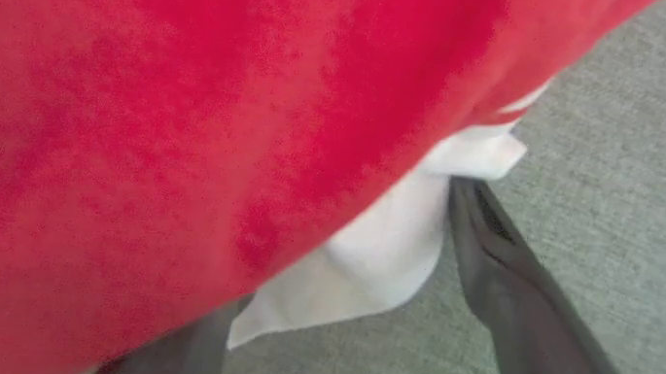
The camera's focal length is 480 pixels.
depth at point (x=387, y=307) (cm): 10
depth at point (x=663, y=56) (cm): 10
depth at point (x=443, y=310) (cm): 10
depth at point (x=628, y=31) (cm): 10
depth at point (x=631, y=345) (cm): 10
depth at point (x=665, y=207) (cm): 10
